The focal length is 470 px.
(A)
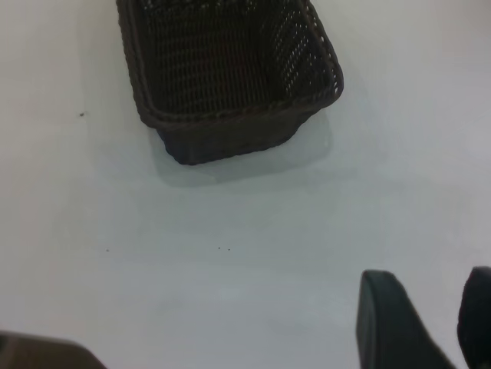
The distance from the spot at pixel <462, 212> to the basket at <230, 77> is 30.5 centimeters.
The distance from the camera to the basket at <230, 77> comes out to 57.2 centimeters.
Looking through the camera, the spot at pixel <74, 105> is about 54.5 centimeters away.
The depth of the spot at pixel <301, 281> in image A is 45.0 centimeters.
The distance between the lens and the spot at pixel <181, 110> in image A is 54.2 centimeters.
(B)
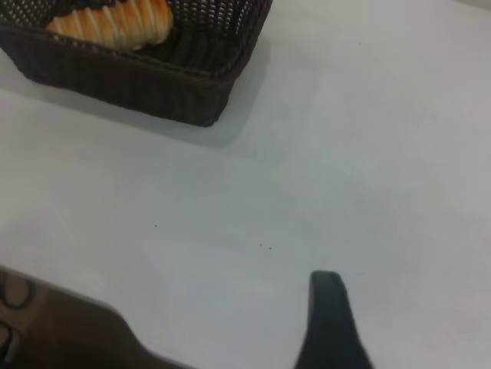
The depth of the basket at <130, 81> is 47.3 centimeters.
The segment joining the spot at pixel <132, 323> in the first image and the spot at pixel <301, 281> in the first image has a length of 16.2 centimeters.
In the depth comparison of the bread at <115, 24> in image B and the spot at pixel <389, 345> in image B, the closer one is the spot at pixel <389, 345> in image B.
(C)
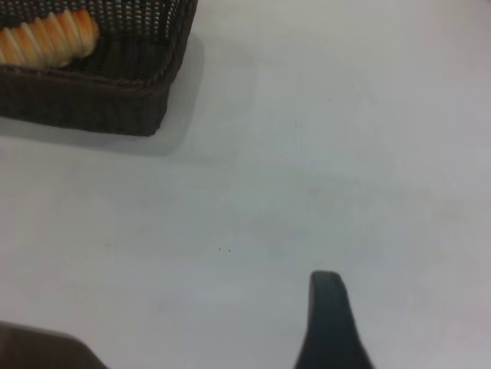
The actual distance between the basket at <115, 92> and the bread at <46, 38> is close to 15.6 centimeters.
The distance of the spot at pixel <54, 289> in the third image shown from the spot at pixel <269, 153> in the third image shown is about 26.2 centimeters.
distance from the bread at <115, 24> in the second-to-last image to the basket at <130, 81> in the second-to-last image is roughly 10.2 centimeters
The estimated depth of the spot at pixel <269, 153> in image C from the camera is 52.8 centimeters.
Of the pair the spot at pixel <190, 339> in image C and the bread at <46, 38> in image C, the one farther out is the bread at <46, 38> in image C.
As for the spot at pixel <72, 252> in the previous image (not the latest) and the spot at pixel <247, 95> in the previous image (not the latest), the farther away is the spot at pixel <247, 95> in the previous image (not the latest).
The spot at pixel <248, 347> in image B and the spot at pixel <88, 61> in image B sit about 31.2 centimeters from each other.
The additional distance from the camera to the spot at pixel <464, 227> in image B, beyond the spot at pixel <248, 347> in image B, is 7.5 centimeters.
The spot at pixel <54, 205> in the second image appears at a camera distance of 47.7 centimeters.
